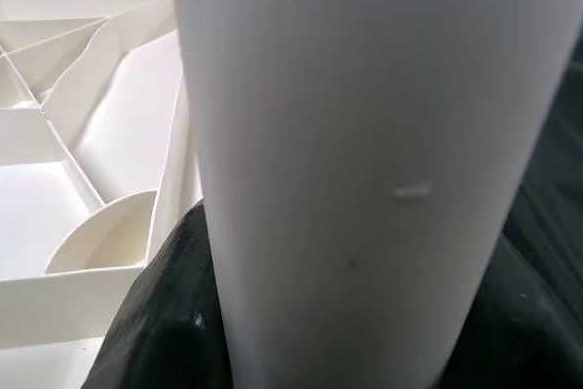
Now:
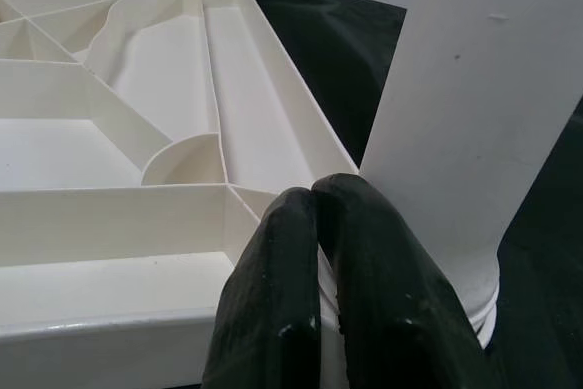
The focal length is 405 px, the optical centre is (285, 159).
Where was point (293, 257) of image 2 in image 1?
on the gripper
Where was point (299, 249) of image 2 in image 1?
on the gripper
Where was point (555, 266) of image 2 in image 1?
out of view
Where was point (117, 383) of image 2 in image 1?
out of view
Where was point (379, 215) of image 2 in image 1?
on the gripper
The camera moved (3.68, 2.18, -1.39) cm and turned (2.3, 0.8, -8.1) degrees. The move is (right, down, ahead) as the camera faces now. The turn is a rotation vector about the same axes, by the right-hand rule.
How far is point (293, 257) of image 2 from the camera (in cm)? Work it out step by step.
Match in image 1: it moves with the camera, so can't triangulate
Depth ~ 6.4 cm
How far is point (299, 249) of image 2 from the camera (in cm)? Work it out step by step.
Match in image 1: it moves with the camera, so can't triangulate
Depth ~ 6.6 cm
